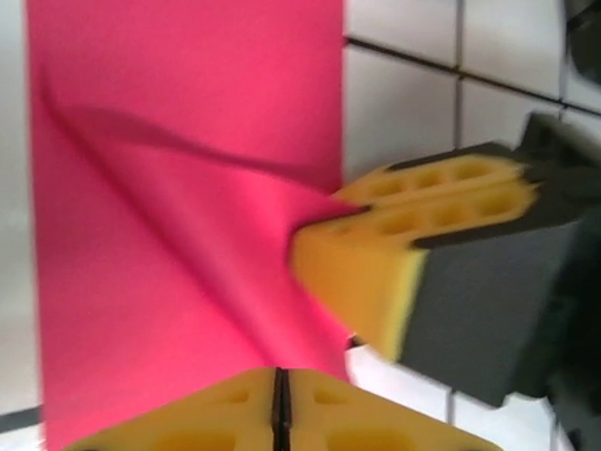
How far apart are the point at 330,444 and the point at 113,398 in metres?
0.075

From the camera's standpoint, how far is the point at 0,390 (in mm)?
110

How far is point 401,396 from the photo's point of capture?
0.665ft

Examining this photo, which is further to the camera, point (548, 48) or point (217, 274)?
point (548, 48)

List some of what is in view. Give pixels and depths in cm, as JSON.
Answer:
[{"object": "paper", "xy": [183, 73], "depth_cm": 13.4}]

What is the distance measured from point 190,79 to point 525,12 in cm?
19.2

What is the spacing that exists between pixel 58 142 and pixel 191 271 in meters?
0.046

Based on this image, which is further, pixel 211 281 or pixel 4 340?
pixel 211 281

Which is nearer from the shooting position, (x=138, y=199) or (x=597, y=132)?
(x=138, y=199)

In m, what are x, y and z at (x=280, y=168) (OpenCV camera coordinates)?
(-0.006, -0.017, 0.158)

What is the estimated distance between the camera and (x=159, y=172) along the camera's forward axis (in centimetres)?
12.4

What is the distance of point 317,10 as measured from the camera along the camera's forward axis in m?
0.164

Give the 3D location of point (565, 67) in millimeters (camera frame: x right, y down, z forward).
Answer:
(141, -85, 286)

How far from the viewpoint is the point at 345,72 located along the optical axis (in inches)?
6.85

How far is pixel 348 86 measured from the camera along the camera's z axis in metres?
0.175

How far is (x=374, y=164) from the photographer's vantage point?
0.186m

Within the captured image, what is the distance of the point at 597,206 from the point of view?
12.6 cm

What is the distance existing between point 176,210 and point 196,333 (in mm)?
35
